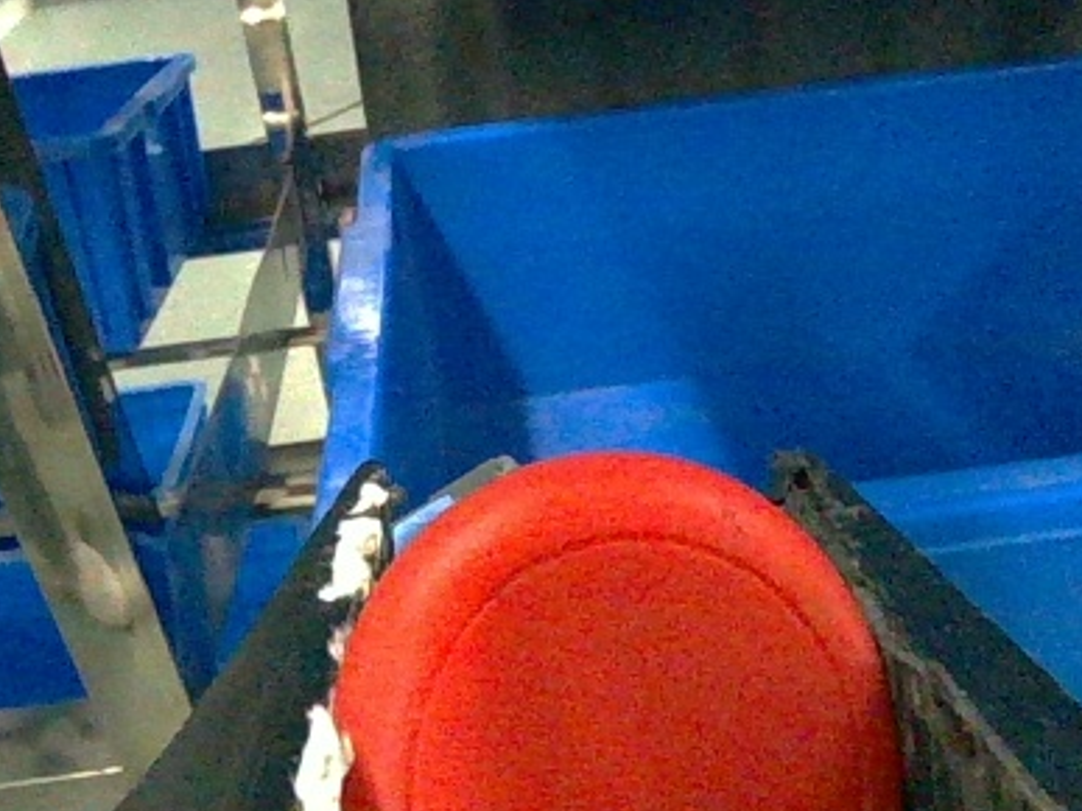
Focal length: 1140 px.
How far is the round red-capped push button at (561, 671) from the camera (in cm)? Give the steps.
Physical size ≈ 3.5 cm
Opposite edges: (342, 671), (882, 671)
Size in pixels = 882 − 342 = 540 px
Distance from the camera = focal length × physical size / size in pixels = 1140 × 3.5 / 540 = 7.4 cm
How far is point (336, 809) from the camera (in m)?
0.07
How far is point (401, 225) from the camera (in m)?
0.53
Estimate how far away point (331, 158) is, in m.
1.07
